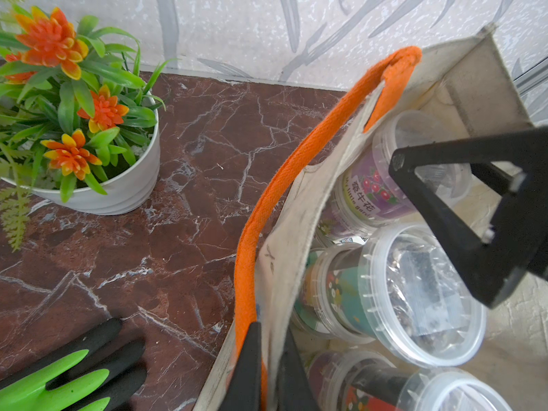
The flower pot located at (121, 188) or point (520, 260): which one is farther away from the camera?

The flower pot located at (121, 188).

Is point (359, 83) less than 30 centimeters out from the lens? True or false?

True.

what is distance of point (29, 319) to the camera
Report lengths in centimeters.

22.5 centimeters.

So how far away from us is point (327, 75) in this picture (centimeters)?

47.0 centimeters.

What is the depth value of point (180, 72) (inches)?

14.8 inches.

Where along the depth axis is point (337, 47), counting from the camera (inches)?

16.6 inches.

